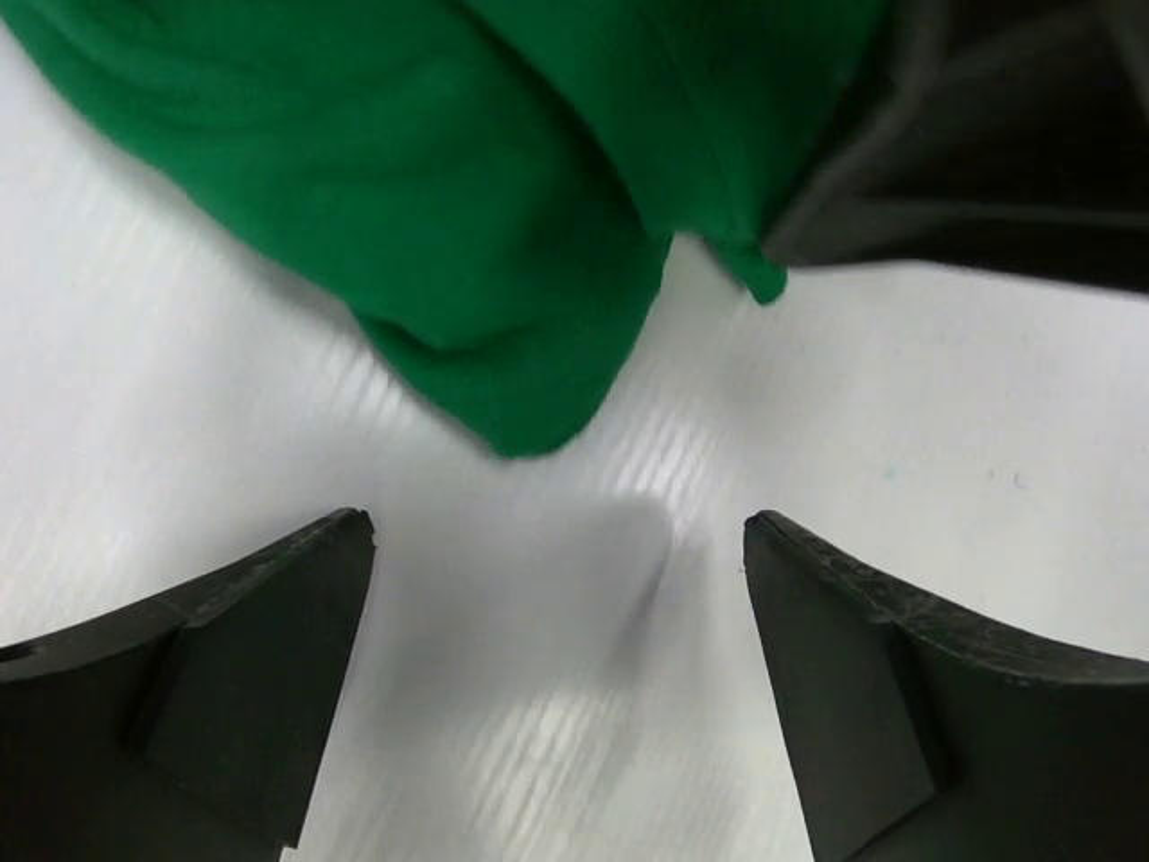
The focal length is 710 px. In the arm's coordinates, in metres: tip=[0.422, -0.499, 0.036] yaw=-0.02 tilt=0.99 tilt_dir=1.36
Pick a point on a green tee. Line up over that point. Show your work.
Green tee: at (503, 216)
Spot straight below the gripper: (543, 516)
Error right in the image: about -0.014 m
Error up in the image: about 0.055 m
Image right, in the arm's axes = (cos(yaw), sin(yaw)) = (cos(-0.02), sin(-0.02)) = (1.000, -0.020)
Image up, in the arm's axes = (-sin(yaw), cos(yaw)) = (0.020, 1.000)
Move = error right * image right + error up * image up = -0.014 * (1.000, -0.020) + 0.055 * (0.020, 1.000) = (-0.013, 0.055) m
Goal = tip + move = (0.422, -0.499) + (-0.013, 0.055) = (0.409, -0.444) m
Distance to move = sqrt((-0.013)^2 + 0.055^2) = 0.057 m
Lined up before moving (within 0.02 m)? 0.057 >= 0.02, so no
